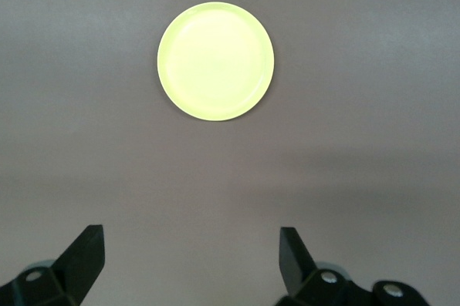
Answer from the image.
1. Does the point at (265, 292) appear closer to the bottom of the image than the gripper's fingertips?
yes
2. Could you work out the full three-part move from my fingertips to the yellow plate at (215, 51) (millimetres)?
15 millimeters right, 142 millimeters up and 334 millimeters forward
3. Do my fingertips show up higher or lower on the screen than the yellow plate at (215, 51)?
lower
